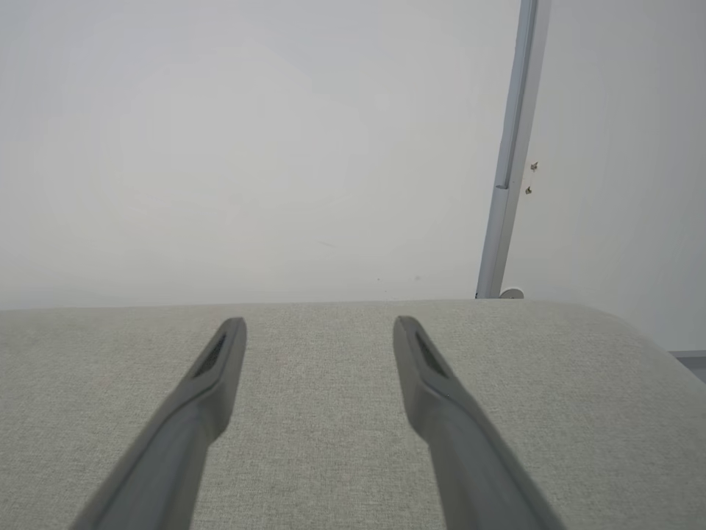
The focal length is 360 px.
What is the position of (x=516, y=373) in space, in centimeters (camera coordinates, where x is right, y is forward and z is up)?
(14.3, 33.8, -9.6)

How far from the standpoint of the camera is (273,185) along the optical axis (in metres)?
0.529

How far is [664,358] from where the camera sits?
37.7 centimetres

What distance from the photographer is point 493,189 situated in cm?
59.0

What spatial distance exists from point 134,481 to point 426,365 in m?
0.063

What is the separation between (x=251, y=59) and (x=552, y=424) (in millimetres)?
507

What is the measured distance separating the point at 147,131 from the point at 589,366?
58.2cm

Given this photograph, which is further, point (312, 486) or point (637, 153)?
point (637, 153)

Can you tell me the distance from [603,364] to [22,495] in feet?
1.581

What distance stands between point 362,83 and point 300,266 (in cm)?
28.5

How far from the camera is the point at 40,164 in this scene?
46.4 cm

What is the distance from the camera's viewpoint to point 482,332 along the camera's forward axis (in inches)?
15.53

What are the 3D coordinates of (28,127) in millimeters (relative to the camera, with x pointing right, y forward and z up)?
(-448, 441, 191)

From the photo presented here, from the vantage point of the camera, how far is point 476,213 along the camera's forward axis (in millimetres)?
591

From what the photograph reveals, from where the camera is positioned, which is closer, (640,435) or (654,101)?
(640,435)

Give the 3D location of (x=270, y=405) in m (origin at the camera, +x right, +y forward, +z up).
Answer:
(-0.067, 0.289, -0.115)

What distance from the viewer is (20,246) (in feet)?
1.677

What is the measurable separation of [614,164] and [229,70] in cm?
59.7

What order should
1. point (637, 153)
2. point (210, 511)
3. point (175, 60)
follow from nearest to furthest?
1. point (210, 511)
2. point (175, 60)
3. point (637, 153)

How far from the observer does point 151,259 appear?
55.0 centimetres

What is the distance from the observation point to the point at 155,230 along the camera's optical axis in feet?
1.743

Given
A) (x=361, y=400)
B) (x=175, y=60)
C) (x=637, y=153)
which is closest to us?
(x=361, y=400)
